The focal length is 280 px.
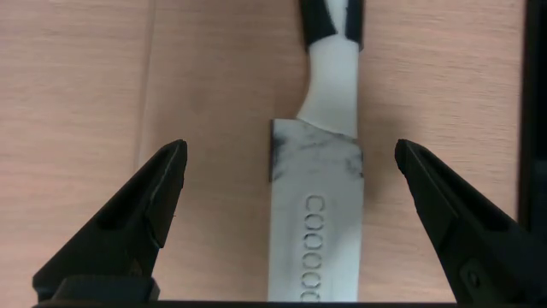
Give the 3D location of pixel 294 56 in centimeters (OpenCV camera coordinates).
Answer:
(1.3, -5.9, 16.6)

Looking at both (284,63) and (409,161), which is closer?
(409,161)

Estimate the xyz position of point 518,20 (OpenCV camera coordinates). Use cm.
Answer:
(15.0, -8.2, 17.0)

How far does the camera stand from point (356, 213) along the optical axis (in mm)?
144

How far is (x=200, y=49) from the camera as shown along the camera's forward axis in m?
0.166

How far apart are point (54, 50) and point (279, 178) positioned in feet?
0.501

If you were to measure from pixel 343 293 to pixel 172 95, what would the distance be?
0.144 m

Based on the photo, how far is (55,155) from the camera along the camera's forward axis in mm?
157

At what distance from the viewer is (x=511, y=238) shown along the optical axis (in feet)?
0.239

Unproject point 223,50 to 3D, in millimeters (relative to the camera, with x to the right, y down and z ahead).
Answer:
(-29, -62, 166)

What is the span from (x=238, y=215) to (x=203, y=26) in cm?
11.4

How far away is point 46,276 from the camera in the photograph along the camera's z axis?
6.2cm

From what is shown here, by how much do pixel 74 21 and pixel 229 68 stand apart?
0.319 feet

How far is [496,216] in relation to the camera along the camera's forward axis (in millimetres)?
80

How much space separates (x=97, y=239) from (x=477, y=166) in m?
0.189

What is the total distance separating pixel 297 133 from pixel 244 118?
3.5 centimetres

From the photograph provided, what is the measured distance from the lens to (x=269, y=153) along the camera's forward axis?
0.160 metres

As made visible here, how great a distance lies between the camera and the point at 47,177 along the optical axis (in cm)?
15.6

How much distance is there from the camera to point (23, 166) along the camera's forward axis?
0.156 metres
